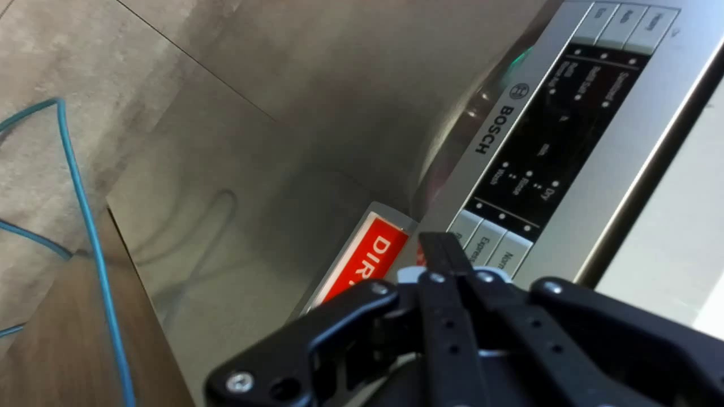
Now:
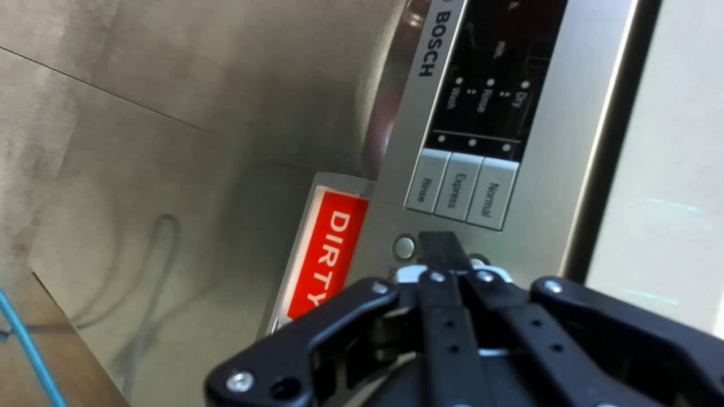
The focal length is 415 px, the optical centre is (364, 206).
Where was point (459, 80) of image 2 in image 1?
[505, 164]
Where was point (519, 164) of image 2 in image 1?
[533, 244]
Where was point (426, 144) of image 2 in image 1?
[466, 207]
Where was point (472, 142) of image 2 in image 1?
[501, 216]
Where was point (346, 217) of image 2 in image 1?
[387, 243]
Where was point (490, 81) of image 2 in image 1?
[529, 172]
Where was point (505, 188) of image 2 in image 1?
[517, 259]
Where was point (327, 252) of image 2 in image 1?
[364, 266]
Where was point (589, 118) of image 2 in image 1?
[596, 225]
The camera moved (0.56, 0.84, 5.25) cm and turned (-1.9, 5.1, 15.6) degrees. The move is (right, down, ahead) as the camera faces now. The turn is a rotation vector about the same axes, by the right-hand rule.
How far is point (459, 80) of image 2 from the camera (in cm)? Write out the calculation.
Match in image 1: (505, 164)
Lens distortion: small
With the camera's turn undone = (505, 164) rotated by (1.9, -5.1, -15.6) degrees = (448, 121)
Disparity in y = 121 - 80 = 41 px
Pixels from centre = 121 - 206 = -85 px
Depth = (focal length * move down - pixels from centre * move ahead) / disparity = (415 * 0.84 - (-85) * 5.25) / 41 = (348.6 - (-446.25)) / 41 = 794.85 / 41 = 19.4 cm
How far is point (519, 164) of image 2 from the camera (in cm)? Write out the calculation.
Match in image 1: (533, 244)
Lens distortion: small
With the camera's turn undone = (533, 244) rotated by (1.9, -5.1, -15.6) degrees = (494, 189)
Disparity in x = 494 - 519 = -25 px
Pixels from centre = 494 - 364 = 130 px
Depth = (focal length * move right - pixels from centre * move ahead) / disparity = (415 * 0.56 - 130 * 5.25) / (-25) = (232.4 - 682.5) / (-25) = -450.1 / (-25) = 18.0 cm
